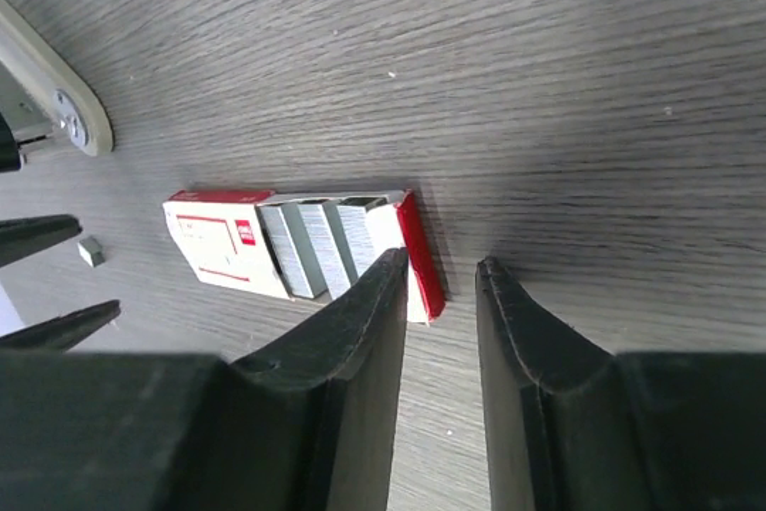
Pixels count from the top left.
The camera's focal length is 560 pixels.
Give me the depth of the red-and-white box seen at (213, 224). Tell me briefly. Depth: 8 inches.
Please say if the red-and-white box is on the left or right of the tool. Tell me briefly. From what I can see, left.
